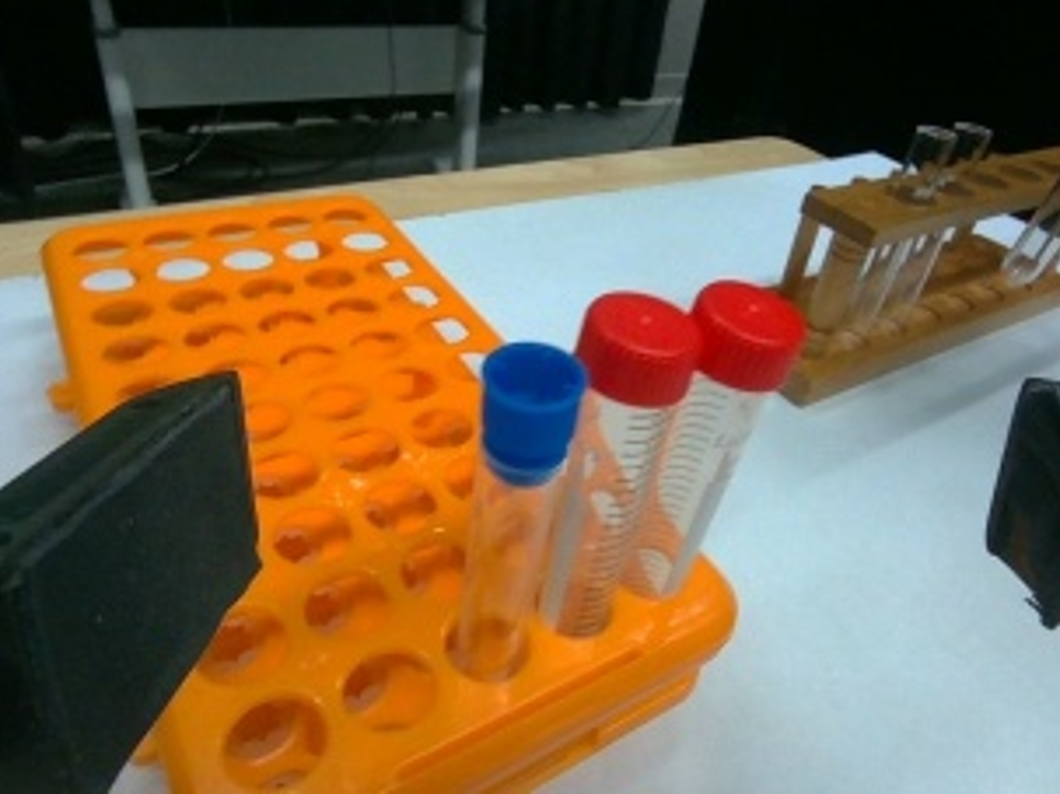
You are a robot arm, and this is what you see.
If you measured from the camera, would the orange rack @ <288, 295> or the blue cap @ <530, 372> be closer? the blue cap
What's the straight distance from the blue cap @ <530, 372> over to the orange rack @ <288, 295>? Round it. 17 cm
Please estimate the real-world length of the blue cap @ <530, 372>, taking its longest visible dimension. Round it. 2 cm
